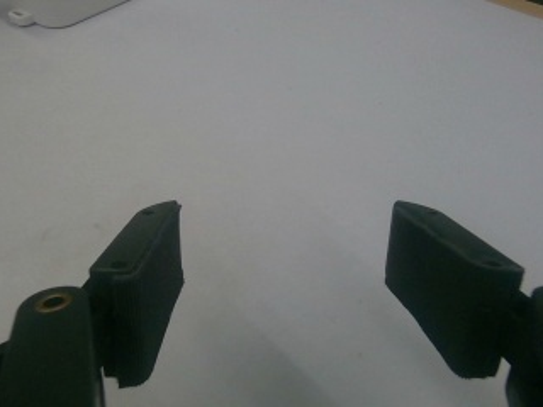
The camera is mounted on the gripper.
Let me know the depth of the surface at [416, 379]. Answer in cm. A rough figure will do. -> 14 centimeters
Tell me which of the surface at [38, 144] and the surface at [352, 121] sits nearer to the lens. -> the surface at [38, 144]
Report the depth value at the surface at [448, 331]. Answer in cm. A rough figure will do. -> 8 centimeters
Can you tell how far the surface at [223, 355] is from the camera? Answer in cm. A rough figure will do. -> 13 centimeters
